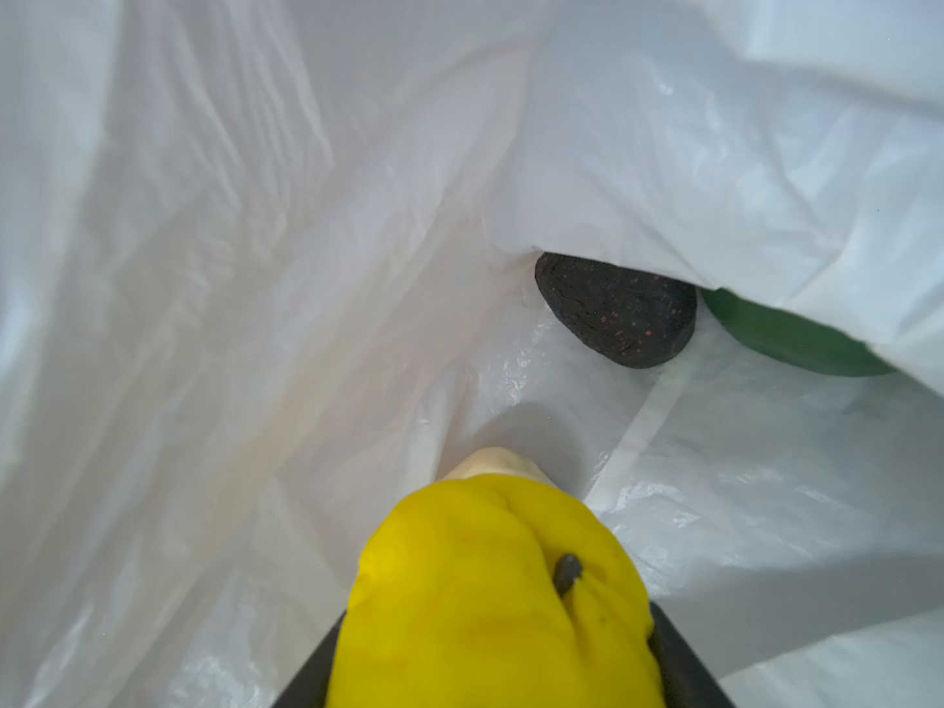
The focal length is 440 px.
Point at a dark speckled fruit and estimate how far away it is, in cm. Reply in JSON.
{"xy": [627, 312], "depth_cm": 18.9}
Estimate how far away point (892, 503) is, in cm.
16.5
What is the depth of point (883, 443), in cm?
17.0
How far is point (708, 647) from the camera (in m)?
0.19
